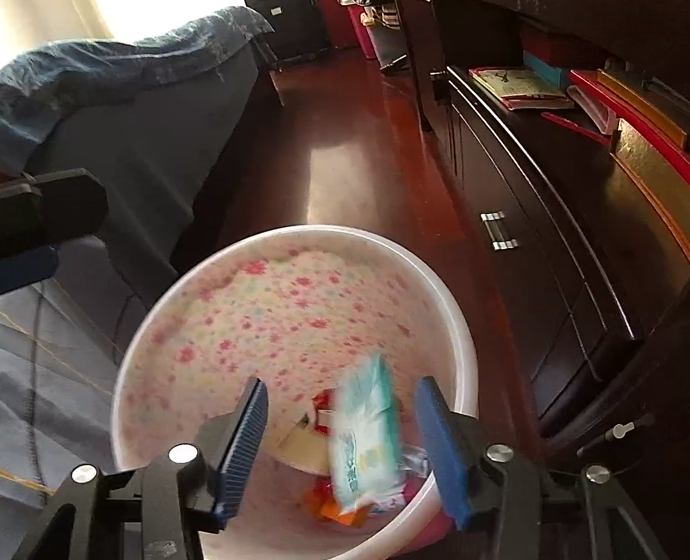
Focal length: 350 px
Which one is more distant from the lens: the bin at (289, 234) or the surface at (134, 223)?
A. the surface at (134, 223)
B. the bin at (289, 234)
A.
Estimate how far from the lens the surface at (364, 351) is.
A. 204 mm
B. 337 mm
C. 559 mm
B.
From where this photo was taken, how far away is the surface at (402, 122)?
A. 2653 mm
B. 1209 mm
B.
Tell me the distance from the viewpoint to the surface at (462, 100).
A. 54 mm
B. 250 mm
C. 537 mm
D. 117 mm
C.
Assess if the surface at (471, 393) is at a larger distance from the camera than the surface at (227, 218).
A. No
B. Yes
A.
